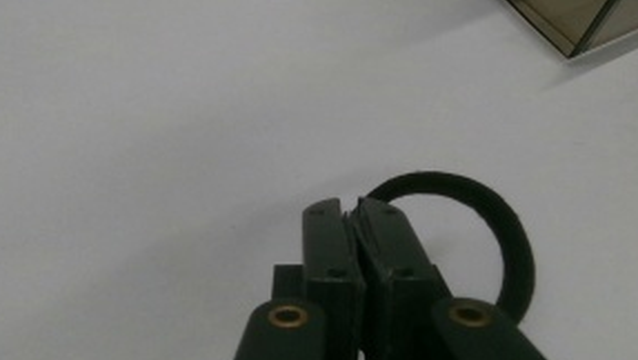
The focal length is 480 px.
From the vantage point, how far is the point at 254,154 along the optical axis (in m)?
0.171

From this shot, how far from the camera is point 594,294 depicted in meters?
0.151

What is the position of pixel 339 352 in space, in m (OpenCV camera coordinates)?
(0.003, 0.028, 0.078)

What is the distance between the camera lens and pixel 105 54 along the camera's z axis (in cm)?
19.3

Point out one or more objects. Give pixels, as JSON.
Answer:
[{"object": "ring", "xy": [496, 236]}]

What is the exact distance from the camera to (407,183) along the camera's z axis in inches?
5.54

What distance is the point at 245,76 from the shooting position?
0.190 meters

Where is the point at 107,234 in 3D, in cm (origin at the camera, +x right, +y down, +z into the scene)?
(-6.8, 1.7, 15.1)

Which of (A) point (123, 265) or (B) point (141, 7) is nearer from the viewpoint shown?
(A) point (123, 265)

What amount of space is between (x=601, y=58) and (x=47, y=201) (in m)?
0.221

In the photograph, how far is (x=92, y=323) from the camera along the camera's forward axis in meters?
0.135

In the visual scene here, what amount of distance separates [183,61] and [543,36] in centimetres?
15.0

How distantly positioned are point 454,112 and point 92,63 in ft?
0.468

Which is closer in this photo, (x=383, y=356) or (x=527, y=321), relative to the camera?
(x=383, y=356)

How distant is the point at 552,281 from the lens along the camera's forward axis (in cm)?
15.2

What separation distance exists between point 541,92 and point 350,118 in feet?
0.255

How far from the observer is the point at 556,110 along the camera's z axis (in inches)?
7.51

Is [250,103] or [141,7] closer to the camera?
[250,103]
